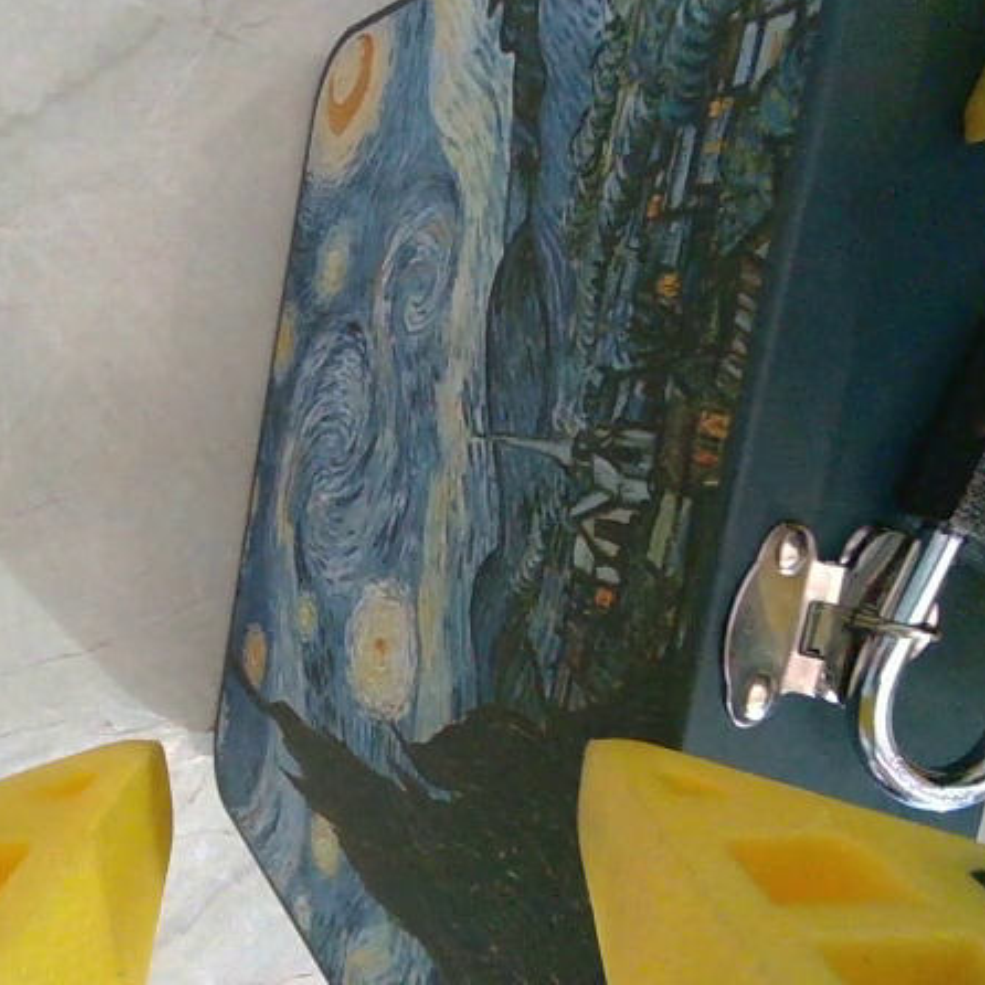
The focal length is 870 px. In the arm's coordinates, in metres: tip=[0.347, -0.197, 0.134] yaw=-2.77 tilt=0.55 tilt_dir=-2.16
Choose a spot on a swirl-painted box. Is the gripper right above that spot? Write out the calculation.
Swirl-painted box: at (427, 433)
Where the gripper would land: (145, 547)
Offset right in the picture ≈ 0.029 m
Offset up in the picture ≈ 0.031 m
Picture right, in the arm's axes = (cos(yaw), sin(yaw)) = (cos(-2.77), sin(-2.77)) = (-0.932, -0.363)
Picture up, in the arm's axes = (-sin(yaw), cos(yaw)) = (0.363, -0.932)
Move = offset right × picture right + offset up × picture up = 0.029 × (-0.932, -0.363) + 0.031 × (0.363, -0.932) = (-0.016, -0.039) m
Target = tip + move = (0.347, -0.197) + (-0.016, -0.039) = (0.331, -0.236) m
Length of the move = √((-0.016)² + (-0.039)²) = 0.042 m
Lined up (within 0.02 m)? 0.042 ≥ 0.02, so no
